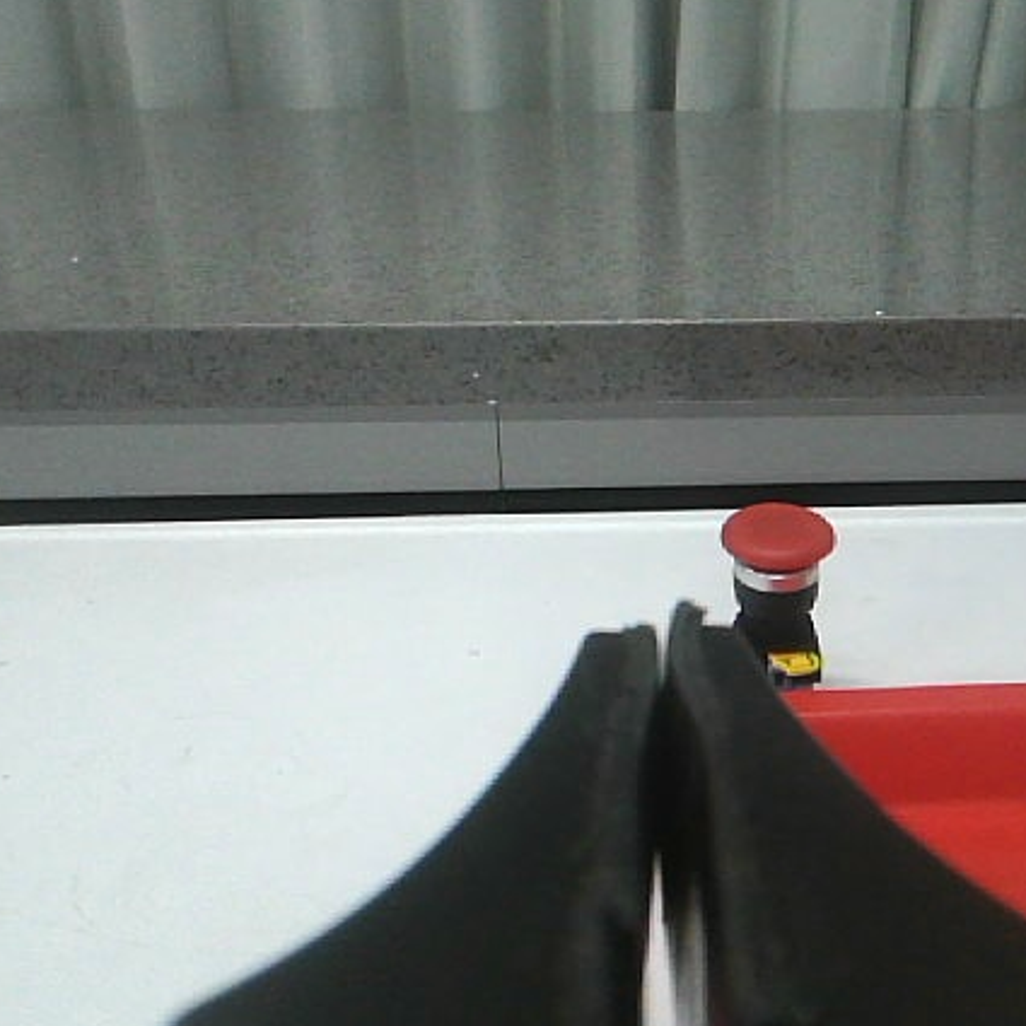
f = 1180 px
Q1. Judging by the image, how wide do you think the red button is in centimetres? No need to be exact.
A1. 4

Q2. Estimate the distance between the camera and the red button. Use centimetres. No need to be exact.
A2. 39

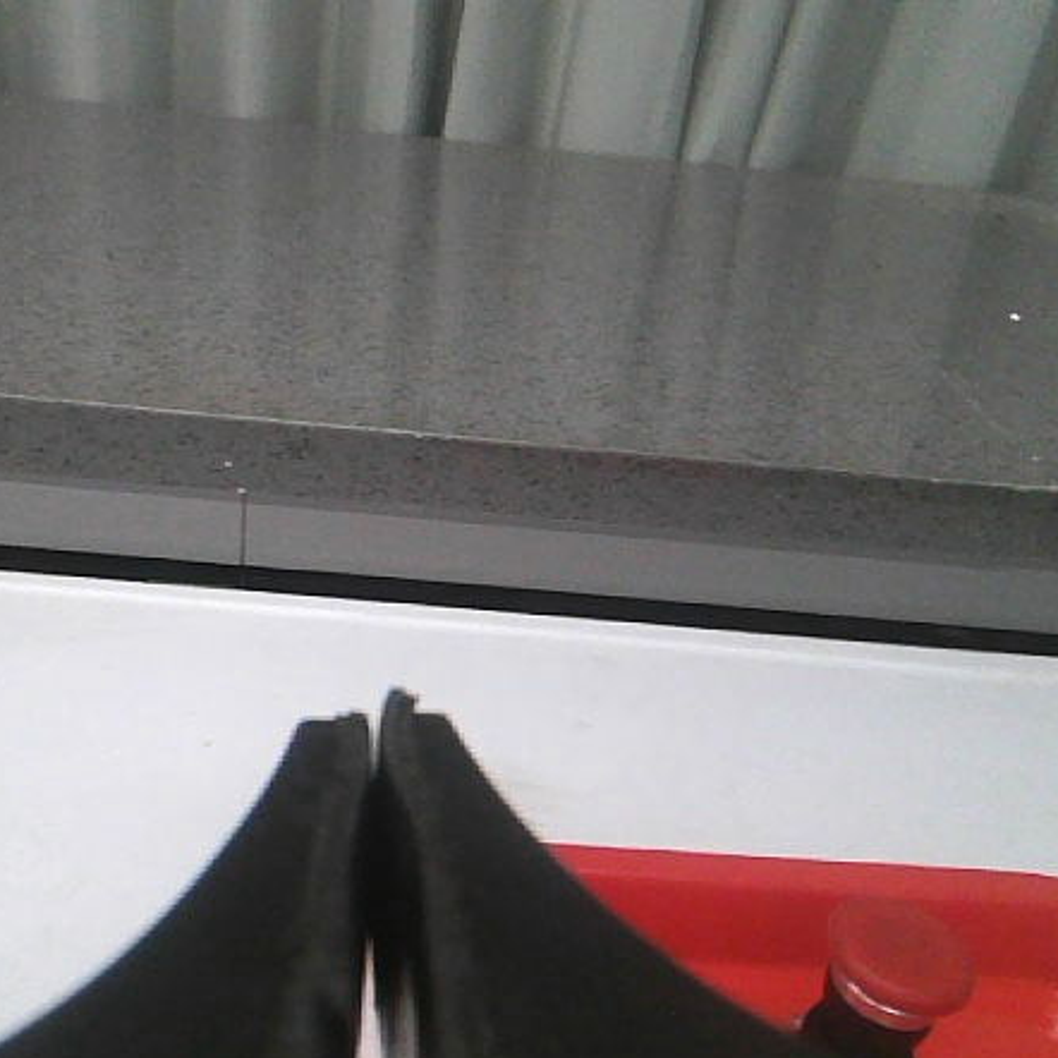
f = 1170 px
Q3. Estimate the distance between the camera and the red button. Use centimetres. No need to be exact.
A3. 32

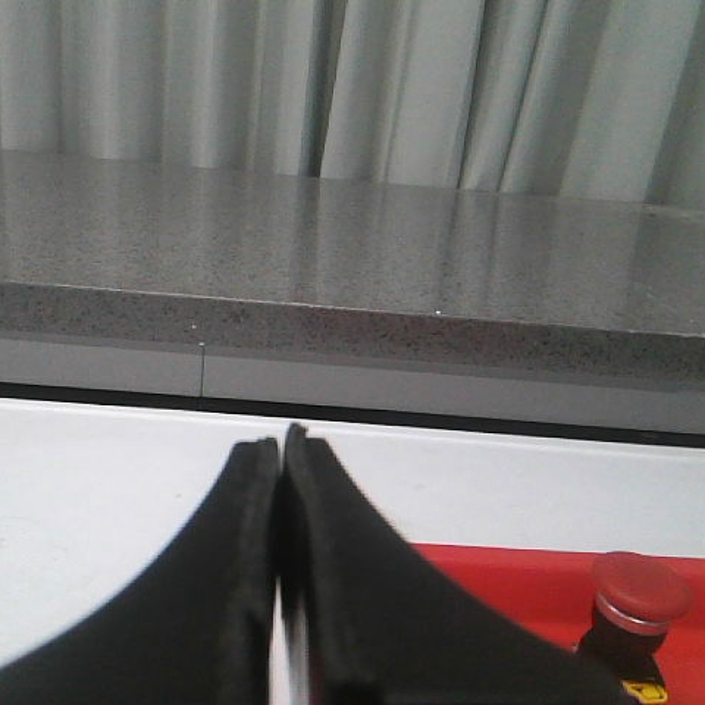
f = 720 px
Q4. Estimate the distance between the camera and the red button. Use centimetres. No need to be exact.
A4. 30

